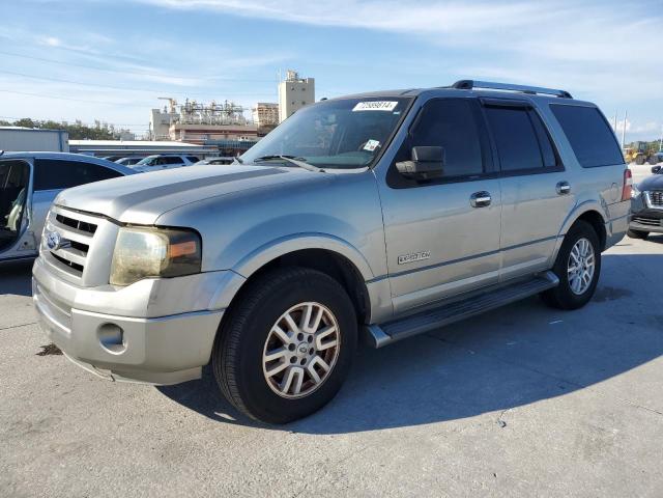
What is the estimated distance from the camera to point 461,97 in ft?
13.4

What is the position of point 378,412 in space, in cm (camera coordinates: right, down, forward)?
(28, 98, 320)

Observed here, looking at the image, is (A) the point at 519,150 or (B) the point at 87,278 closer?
(B) the point at 87,278

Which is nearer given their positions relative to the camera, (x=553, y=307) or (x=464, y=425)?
(x=464, y=425)

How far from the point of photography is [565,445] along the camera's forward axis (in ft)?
9.33

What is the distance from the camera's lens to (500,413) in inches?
125

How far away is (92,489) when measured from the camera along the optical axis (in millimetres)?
2475

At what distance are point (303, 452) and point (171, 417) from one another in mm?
877

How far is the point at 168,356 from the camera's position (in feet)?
8.58

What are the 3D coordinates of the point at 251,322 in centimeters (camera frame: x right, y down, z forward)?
(-42, 38, 276)

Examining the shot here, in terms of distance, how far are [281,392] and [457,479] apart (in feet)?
3.37

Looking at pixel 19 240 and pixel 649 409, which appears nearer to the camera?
pixel 649 409

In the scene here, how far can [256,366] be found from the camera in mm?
2826

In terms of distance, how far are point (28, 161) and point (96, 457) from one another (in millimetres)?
4964

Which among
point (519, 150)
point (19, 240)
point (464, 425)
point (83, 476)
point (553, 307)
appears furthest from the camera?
point (19, 240)

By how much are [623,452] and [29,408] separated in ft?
11.1

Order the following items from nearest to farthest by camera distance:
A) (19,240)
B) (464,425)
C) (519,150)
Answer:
(464,425)
(519,150)
(19,240)

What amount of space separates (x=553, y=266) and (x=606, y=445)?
2.30m

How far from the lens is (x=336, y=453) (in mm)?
2775

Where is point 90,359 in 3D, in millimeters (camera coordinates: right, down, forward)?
(-1220, 559, 2705)

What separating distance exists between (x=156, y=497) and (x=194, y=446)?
1.44ft

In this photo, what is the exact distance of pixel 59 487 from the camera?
249 cm

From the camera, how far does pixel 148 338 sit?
255cm
